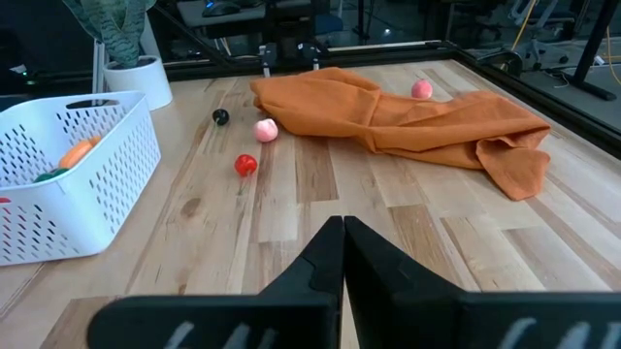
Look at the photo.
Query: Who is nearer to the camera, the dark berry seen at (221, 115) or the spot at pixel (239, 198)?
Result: The spot at pixel (239, 198)
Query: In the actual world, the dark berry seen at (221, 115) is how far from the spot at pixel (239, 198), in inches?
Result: 7.8 in
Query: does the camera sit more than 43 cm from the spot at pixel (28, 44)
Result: Yes
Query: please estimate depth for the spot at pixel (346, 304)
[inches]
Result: 8.9 in
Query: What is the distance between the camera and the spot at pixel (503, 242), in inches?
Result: 10.5 in
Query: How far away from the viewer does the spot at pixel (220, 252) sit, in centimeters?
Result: 27.7 cm
